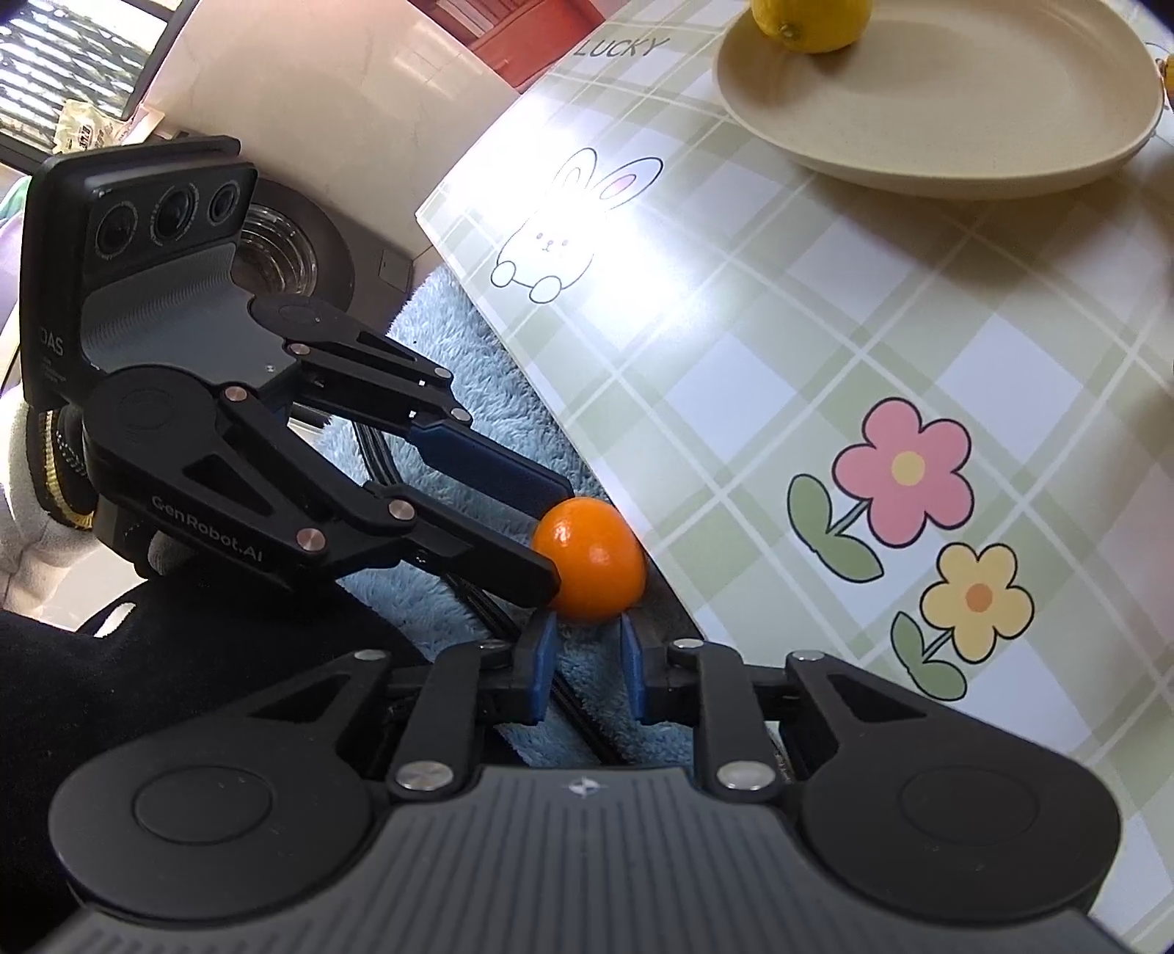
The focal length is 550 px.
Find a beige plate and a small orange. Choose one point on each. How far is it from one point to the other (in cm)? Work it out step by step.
Beige plate: pixel (952, 97), depth ≈ 13.3 cm
Small orange: pixel (585, 534), depth ≈ 16.0 cm
Difference across the image ≈ 21.4 cm
Depth difference = 16.0 - 13.3 = 2.7 cm
Total distance = sqrt(difference across the image^2 + depth difference^2) = sqrt(21.4^2 + 2.7^2) = 21.6 cm
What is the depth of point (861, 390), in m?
0.142
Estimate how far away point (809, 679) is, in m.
0.082
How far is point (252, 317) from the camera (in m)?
0.168
